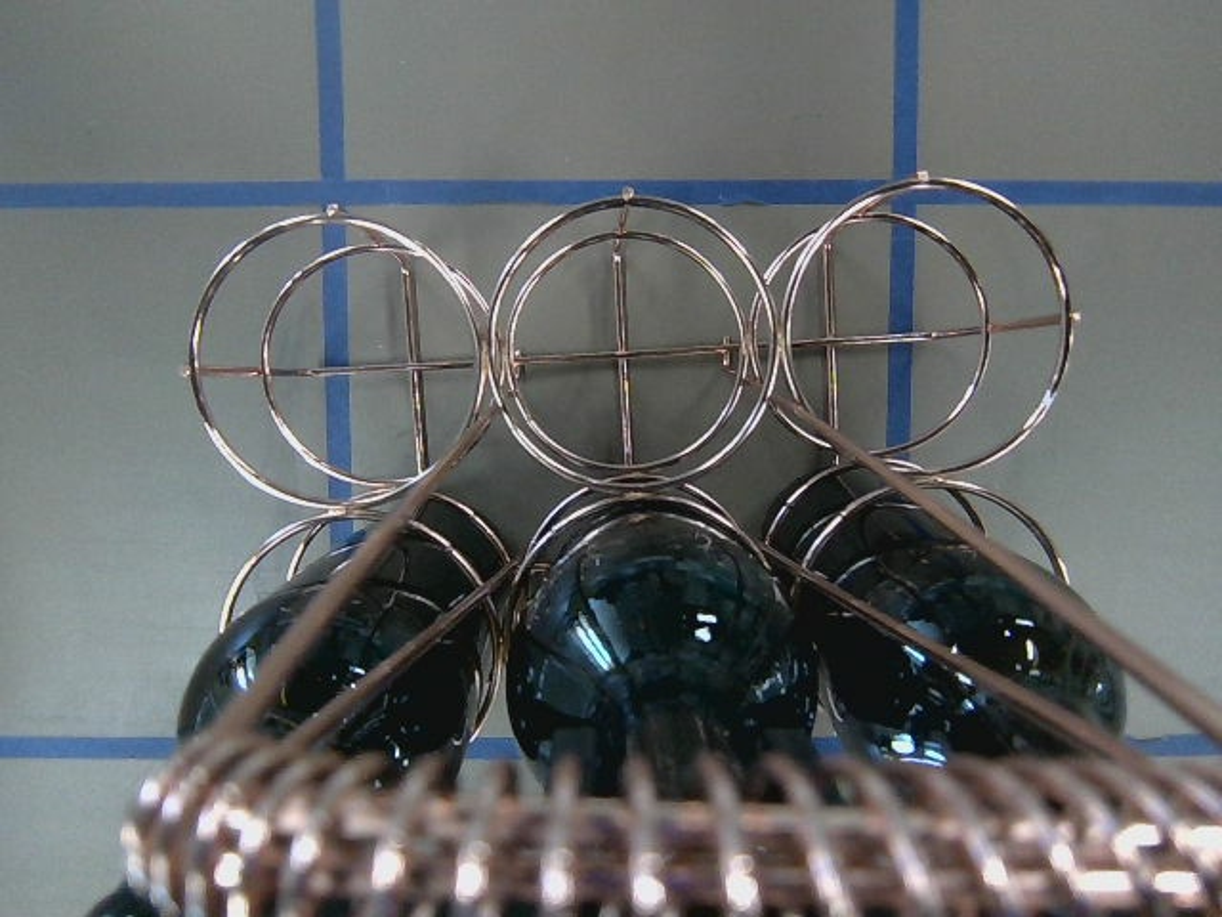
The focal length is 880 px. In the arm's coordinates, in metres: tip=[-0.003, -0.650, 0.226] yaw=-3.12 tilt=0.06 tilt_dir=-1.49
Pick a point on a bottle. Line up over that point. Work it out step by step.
Bottle: at (898, 705)
Going straight down, the gripper lands at: (681, 777)
Offset right in the picture: about 0.059 m
Offset up in the picture: about -0.007 m, ignoring height (the point only appears above the landing spot because of the viewpoint)
Picture right, in the arm's axes = (cos(yaw), sin(yaw)) = (cos(-3.12), sin(-3.12)) = (-1.000, -0.022)
Picture up, in the arm's axes = (-sin(yaw), cos(yaw)) = (0.022, -1.000)
Move = offset right * picture right + offset up * picture up = 0.059 * (-1.000, -0.022) + (-0.007) * (0.022, -1.000) = (-0.059, 0.006) m
New position = tip + move = (-0.003, -0.650) + (-0.059, 0.006) = (-0.062, -0.644) m
Length of the move = sqrt((-0.059)^2 + 0.006^2) = 0.059 m
Lined up already (within 0.02 m)? 0.059 >= 0.02, so no
